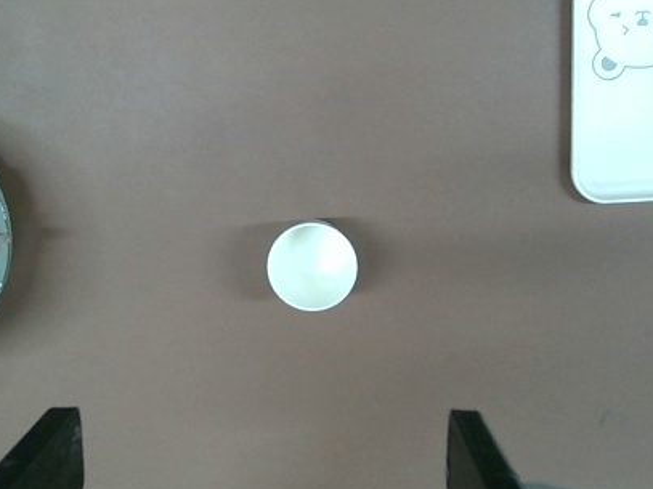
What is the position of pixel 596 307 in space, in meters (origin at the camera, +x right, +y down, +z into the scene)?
(0.270, 0.062, 0.637)

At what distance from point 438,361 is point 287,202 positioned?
0.732 feet

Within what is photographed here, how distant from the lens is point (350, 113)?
59.2cm

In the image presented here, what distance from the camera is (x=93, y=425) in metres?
0.649

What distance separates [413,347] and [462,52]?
29.4 centimetres

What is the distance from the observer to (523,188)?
0.611m

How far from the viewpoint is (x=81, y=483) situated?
157 millimetres

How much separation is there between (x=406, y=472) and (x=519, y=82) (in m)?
0.413

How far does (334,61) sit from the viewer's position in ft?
1.909

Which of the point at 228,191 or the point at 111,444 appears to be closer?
the point at 228,191

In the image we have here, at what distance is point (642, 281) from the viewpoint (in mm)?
634

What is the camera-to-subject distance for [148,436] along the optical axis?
2.142 ft

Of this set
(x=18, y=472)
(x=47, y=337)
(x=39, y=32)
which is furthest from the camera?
(x=47, y=337)

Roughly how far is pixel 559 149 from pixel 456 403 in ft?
0.903

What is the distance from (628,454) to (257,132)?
0.509 m

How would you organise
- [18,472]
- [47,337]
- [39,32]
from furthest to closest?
1. [47,337]
2. [39,32]
3. [18,472]

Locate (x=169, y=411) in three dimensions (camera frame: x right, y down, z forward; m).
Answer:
(-0.163, 0.172, 0.648)

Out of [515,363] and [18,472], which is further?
[515,363]

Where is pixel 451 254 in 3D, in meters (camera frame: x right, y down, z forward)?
(0.123, 0.009, 0.623)

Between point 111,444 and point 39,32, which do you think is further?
point 111,444

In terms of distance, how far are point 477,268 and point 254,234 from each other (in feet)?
0.734

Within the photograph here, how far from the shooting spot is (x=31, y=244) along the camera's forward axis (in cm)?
60.9

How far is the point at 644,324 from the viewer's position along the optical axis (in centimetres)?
64.3
